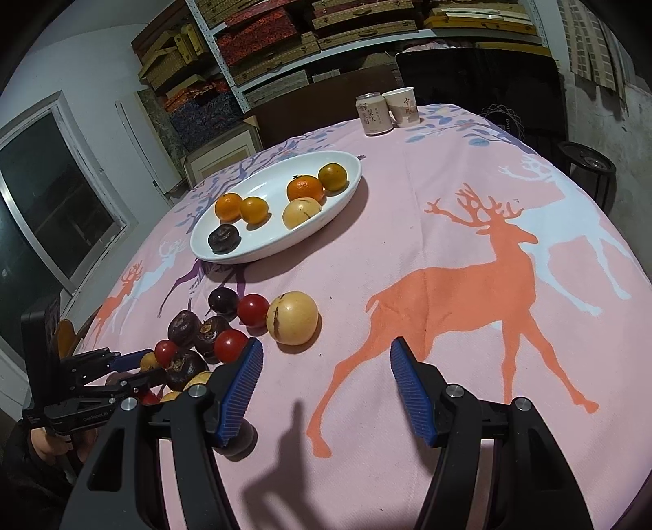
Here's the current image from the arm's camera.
**Tell me the distance from the camera to the spot at pixel (282, 336).**
The scene depth at the spot at pixel (282, 336) is 6.8 in.

**the spot at pixel (318, 154) further than 30 in from cam**
no

**Compared with the spot at pixel (322, 343), is the spot at pixel (349, 251) closer to the camera?**
no

**Judging from the image, how far is the spot at pixel (322, 343) from the spot at pixel (282, 336)?**
A straight line from the spot at pixel (322, 343) to the spot at pixel (282, 336) would be 1.2 in long.

